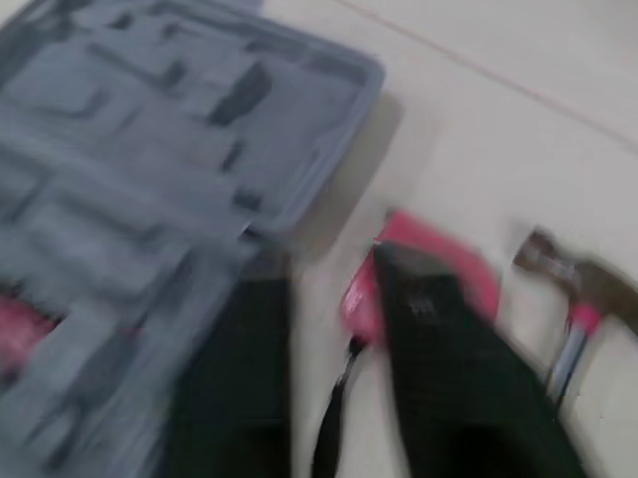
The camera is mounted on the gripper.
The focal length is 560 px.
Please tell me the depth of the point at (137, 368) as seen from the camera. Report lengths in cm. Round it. 21 cm.
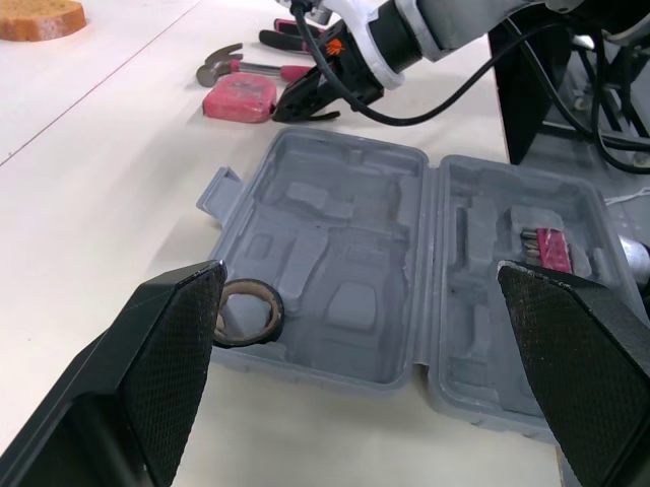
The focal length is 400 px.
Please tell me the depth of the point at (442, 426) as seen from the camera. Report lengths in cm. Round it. 19 cm.
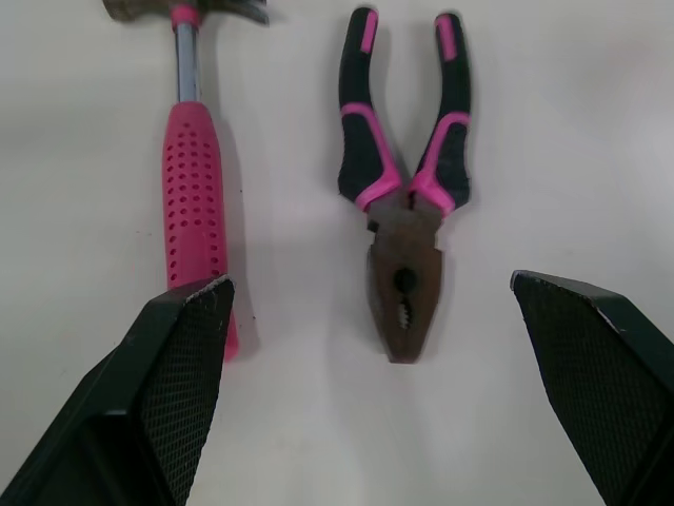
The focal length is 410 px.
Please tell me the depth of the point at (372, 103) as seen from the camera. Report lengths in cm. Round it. 17 cm.
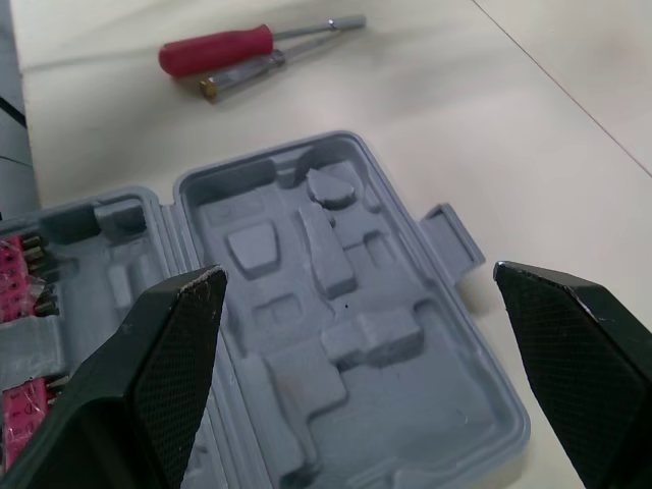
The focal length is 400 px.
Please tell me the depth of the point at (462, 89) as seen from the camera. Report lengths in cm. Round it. 32 cm.
